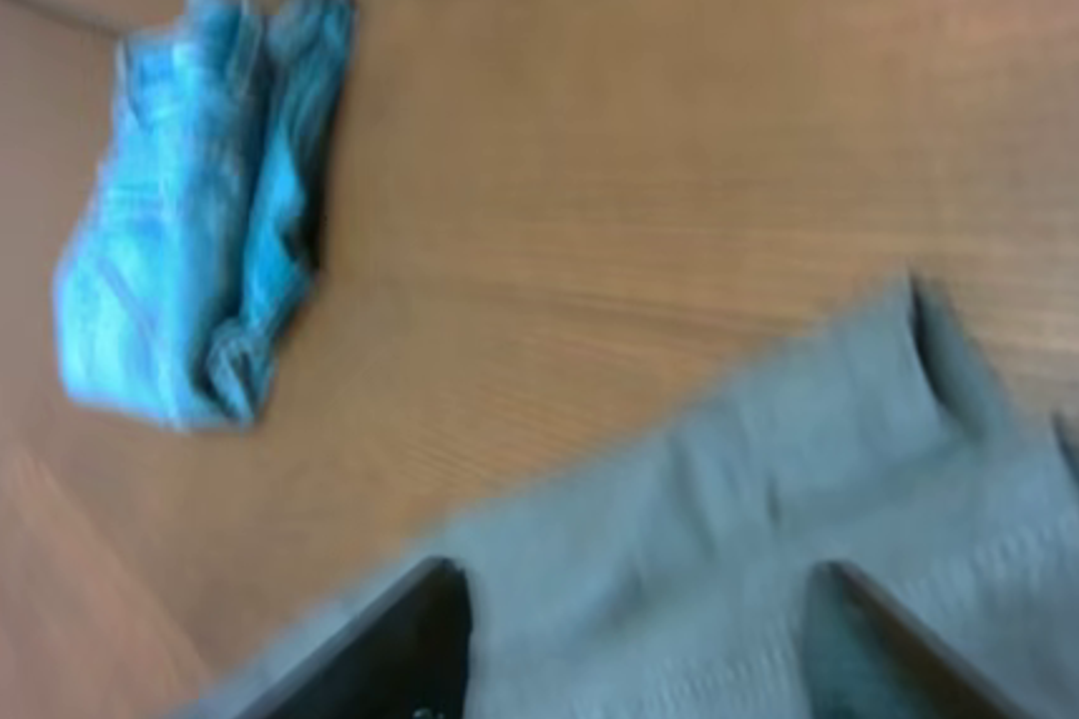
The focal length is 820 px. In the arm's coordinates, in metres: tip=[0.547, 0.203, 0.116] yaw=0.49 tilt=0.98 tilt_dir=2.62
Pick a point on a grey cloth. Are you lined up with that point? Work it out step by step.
Grey cloth: pixel (856, 456)
Going straight down, the gripper lands at: (971, 606)
Gap right in the picture ≈ -0.025 m
Gap up in the picture ≈ 0.037 m
Picture right, in the arm's axes = (cos(yaw), sin(yaw)) = (cos(0.49), sin(0.49)) = (0.882, 0.471)
Picture up, in the arm's axes = (-sin(yaw), cos(yaw)) = (-0.471, 0.882)
Move = gap right × picture right + gap up × picture up = -0.025 × (0.882, 0.471) + 0.037 × (-0.471, 0.882) = (-0.039, 0.021) m
New position = tip + move = (0.547, 0.203) + (-0.039, 0.021) = (0.508, 0.224) m
Length of the move = √((-0.039)² + 0.021²) = 0.044 m
Lined up (within 0.02 m)? 0.044 ≥ 0.02, so no
